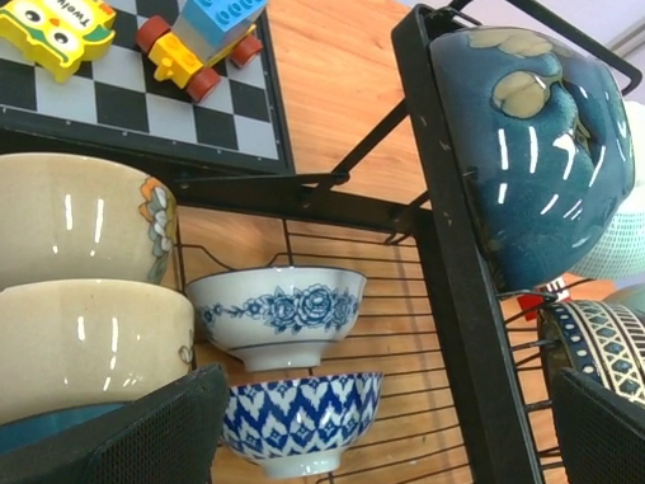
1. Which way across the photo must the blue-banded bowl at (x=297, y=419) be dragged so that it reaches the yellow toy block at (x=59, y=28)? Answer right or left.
left
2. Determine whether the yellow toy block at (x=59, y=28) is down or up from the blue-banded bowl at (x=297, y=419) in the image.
up
